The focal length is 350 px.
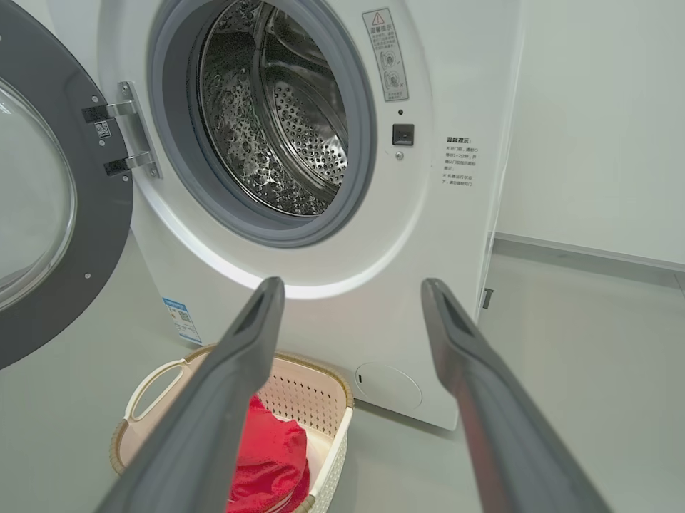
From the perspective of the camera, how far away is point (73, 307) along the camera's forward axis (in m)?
0.447

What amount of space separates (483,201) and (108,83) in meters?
0.498

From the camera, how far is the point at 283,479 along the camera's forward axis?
0.409 m

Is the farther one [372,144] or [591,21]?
[591,21]

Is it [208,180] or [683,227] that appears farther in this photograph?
[683,227]

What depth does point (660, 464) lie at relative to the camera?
489 millimetres

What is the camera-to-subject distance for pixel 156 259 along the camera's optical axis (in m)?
0.609

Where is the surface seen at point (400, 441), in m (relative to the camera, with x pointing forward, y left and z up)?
(0.541, -0.089, -0.285)

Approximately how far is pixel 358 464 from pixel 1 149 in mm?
592

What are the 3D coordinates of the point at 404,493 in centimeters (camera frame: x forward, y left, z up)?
(47.9, -8.4, -32.5)

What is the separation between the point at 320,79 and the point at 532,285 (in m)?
0.678

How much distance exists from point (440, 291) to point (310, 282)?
0.410 m

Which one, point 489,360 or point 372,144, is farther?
point 372,144

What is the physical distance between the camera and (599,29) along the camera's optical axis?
0.632 meters

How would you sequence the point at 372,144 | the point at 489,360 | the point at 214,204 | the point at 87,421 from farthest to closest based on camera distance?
the point at 87,421 → the point at 214,204 → the point at 372,144 → the point at 489,360

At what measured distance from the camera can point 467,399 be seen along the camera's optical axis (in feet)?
0.244

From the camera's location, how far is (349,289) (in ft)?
1.476

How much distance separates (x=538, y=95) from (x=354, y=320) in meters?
0.633

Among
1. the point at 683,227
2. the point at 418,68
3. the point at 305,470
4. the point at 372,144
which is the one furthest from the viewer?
the point at 683,227

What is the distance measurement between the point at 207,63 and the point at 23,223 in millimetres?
308

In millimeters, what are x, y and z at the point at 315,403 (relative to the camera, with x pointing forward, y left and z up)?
(525, 40, -220)

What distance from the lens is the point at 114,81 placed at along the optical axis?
1.499 ft

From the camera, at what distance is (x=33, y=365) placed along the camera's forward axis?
72.2 centimetres
